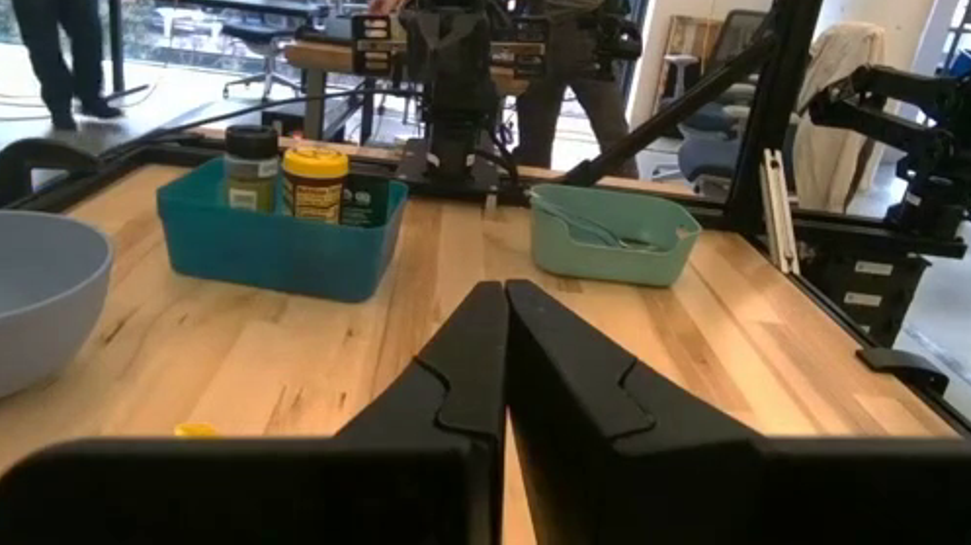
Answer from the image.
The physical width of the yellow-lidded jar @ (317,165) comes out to 4.3 cm.
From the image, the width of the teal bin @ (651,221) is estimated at 14.9 cm.
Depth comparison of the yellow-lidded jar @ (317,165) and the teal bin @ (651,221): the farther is the teal bin.
